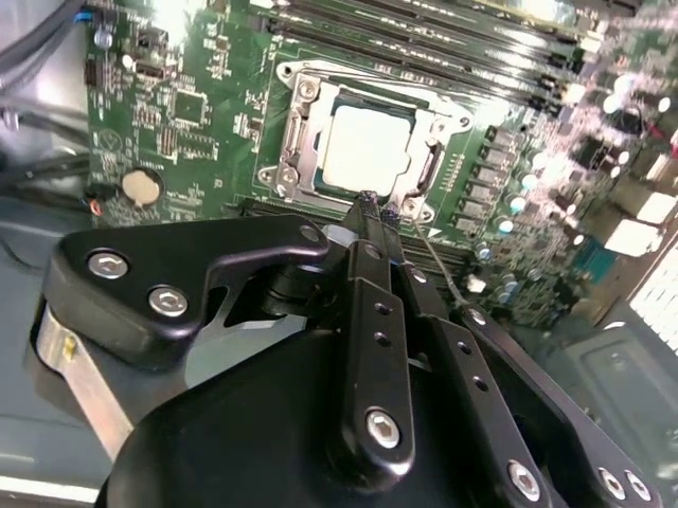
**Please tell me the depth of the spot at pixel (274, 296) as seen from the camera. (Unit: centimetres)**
It's 10.8 centimetres away.

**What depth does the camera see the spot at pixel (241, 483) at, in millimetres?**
Roughly 54 millimetres.

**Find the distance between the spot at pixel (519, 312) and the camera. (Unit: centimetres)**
The depth is 28.1 centimetres.

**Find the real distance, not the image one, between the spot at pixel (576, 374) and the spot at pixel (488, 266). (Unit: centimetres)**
I get 7.3 centimetres.

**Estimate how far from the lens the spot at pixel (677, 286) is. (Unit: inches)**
8.1 inches from the camera.

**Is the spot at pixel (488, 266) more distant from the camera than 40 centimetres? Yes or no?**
No

